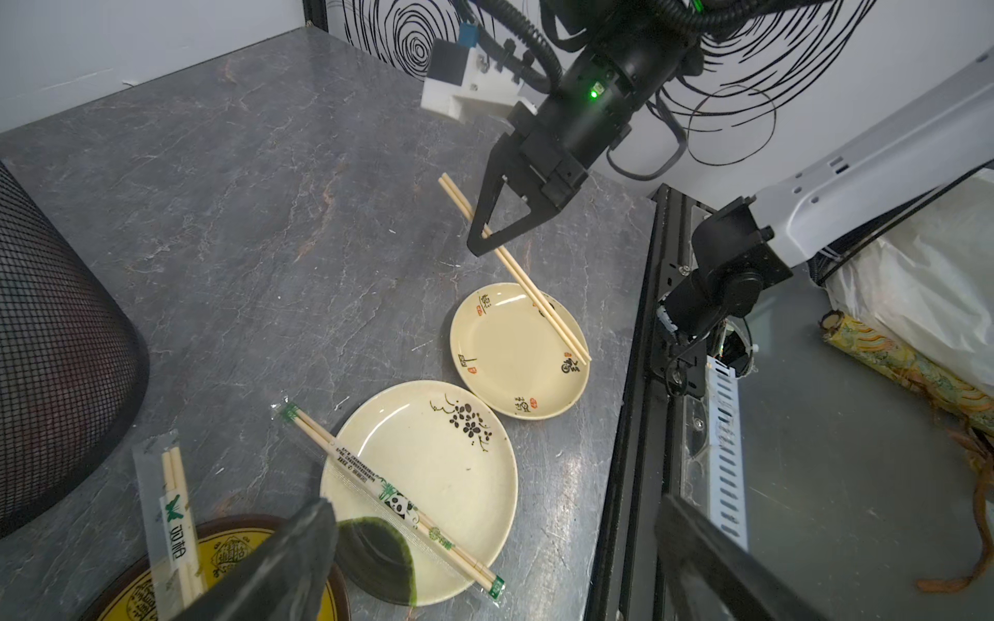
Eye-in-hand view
| sideways alignment to the bare chopsticks @ column 543, row 306 | 0.049 meters right |
| TCP approach offset of the plate @ column 500, row 371 | 0.229 meters |
| remaining stroke from the gripper tips to the bare chopsticks @ column 543, row 306 | 0.247 meters |
